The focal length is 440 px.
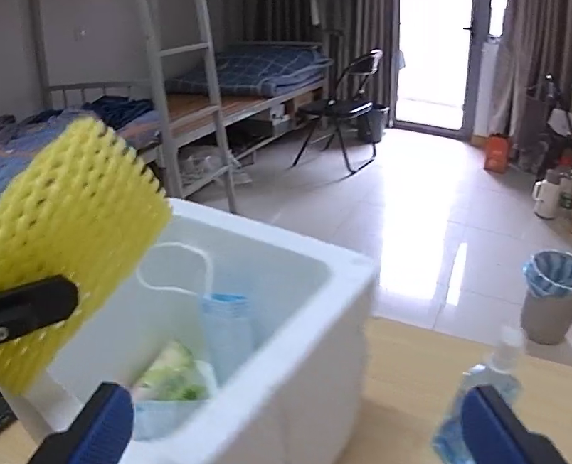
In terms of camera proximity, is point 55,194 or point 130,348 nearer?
point 55,194

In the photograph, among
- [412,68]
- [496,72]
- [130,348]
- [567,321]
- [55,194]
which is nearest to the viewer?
[55,194]

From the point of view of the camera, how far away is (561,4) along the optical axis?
239.9 cm

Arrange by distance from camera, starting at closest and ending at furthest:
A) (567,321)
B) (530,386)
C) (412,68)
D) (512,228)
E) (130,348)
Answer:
(130,348) → (530,386) → (567,321) → (512,228) → (412,68)

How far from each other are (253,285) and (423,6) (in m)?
3.56

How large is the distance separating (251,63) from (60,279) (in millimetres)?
3249

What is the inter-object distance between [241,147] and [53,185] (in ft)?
9.12

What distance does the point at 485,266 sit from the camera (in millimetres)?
1814

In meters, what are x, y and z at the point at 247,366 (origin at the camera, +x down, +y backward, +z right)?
(0.054, -0.171, -0.016)

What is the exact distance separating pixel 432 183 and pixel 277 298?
99.98 inches

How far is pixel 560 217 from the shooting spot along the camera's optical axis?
2222 mm

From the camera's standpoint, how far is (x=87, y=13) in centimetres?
232.2

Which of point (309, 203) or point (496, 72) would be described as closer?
point (309, 203)

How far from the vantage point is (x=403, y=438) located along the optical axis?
1.002 ft

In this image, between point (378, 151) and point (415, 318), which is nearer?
point (415, 318)

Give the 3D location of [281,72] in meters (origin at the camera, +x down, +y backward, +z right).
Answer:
(-1.149, -2.986, -0.037)

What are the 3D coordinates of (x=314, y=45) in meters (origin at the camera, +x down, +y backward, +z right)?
(-1.532, -3.334, 0.221)

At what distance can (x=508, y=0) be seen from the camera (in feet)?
8.53

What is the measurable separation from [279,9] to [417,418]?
149.23 inches

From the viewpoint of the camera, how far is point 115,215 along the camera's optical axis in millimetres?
172

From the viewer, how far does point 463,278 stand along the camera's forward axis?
1740mm

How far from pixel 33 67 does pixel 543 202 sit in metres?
3.03

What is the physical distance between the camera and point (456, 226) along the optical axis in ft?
7.02
